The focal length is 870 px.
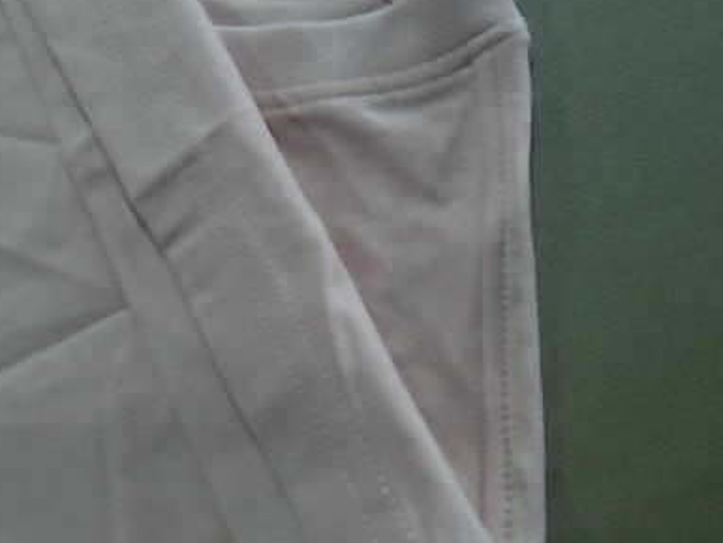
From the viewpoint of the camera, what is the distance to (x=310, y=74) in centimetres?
19.1

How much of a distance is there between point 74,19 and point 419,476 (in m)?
0.128

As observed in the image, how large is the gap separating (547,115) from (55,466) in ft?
0.402

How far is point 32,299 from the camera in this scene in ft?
0.599

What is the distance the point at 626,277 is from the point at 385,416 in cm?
5.5

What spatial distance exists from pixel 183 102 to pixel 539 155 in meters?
0.076

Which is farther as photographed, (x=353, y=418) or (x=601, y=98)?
(x=601, y=98)

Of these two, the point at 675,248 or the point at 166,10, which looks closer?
the point at 675,248

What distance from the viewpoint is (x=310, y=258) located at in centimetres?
17.0

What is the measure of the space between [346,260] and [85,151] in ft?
0.205

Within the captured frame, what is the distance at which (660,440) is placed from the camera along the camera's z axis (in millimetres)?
158

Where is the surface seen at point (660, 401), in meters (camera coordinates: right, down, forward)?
(0.056, 0.024, 0.161)

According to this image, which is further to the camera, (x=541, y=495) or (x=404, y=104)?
(x=404, y=104)

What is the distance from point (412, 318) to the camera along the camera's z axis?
0.565 ft

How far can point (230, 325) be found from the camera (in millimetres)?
171

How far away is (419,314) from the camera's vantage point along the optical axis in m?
0.172

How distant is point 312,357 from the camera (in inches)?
6.47

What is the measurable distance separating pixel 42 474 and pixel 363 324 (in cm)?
6.9

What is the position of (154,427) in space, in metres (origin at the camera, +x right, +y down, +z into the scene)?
(-0.040, 0.030, 0.170)

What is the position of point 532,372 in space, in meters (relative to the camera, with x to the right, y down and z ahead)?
(0.033, 0.019, 0.165)

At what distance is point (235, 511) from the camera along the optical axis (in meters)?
0.162
